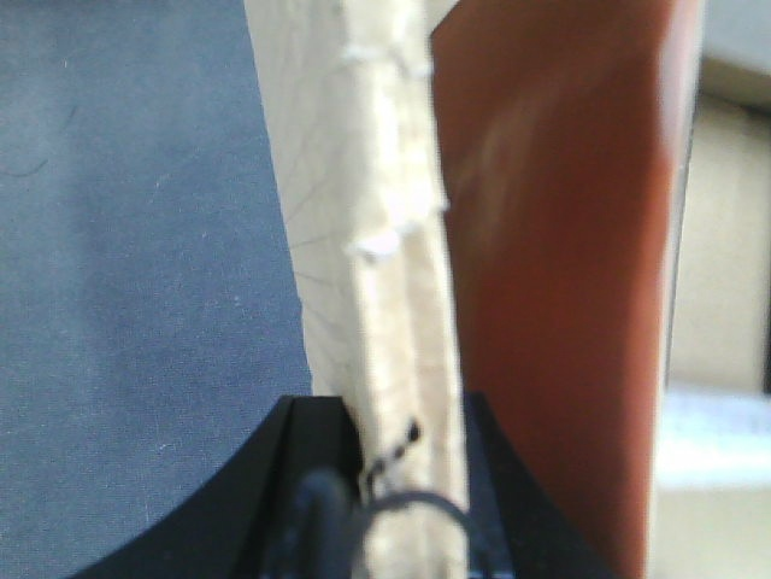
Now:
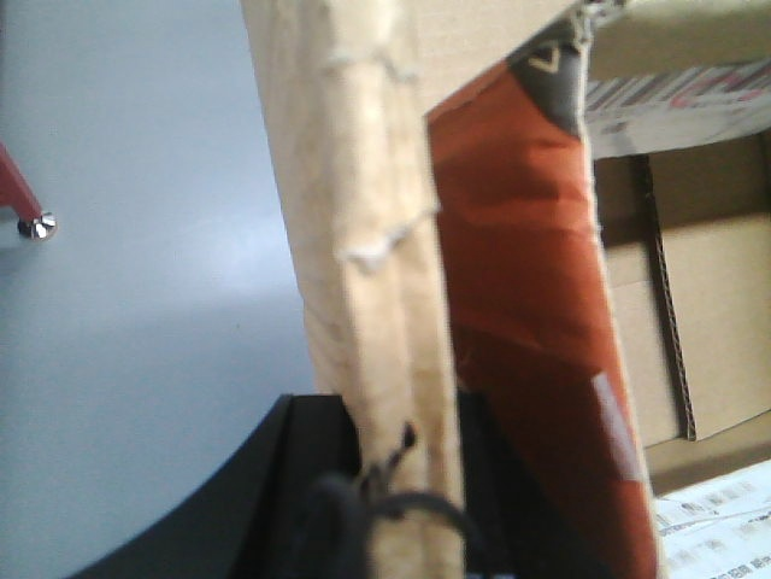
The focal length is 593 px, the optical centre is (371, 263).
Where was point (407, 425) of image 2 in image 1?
[413, 419]
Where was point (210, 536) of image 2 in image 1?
on the gripper
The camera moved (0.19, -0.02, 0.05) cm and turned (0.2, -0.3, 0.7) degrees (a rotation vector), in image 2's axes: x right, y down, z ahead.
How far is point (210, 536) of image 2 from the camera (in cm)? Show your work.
Same point in image 1: it moves with the camera, so can't triangulate
Depth by eye ≈ 7.3 cm
